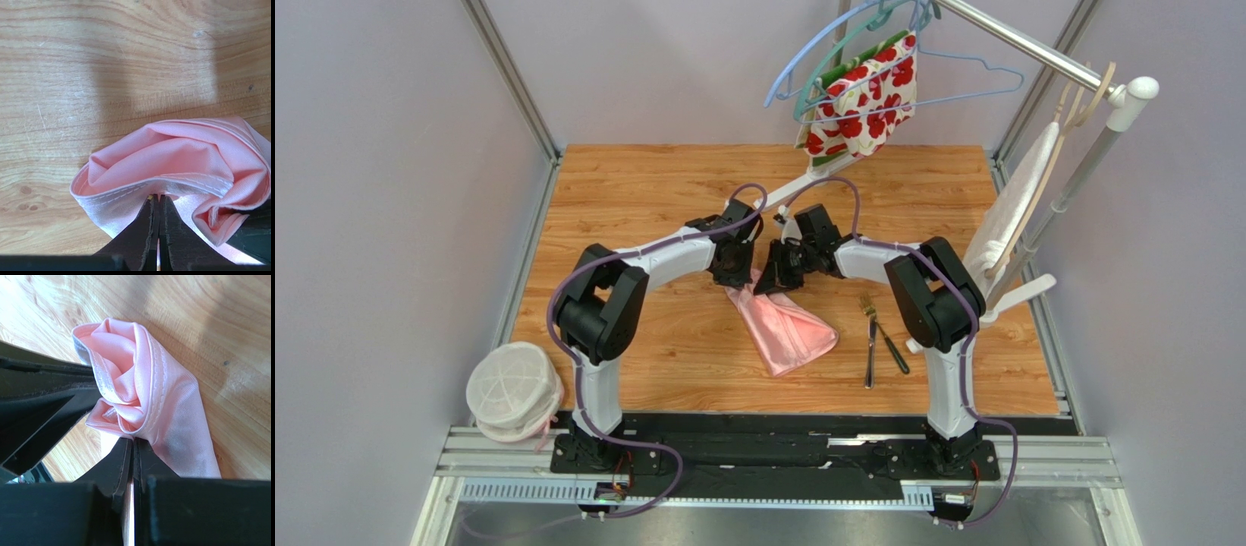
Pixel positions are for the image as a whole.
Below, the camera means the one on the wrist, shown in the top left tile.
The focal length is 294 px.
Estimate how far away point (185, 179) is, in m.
0.124
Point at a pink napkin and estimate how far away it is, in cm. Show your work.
Position in the image: (193, 159)
Opposite edges: (139, 129), (235, 231)
Apparent size = √((235 - 139)² + (231 - 129)²) = 140 px
True size ≈ 6.3 cm
Depth = focal length × true size / apparent size = 294 × 6.3 / 140 = 13.2 cm
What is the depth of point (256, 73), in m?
0.136
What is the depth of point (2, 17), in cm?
11.5
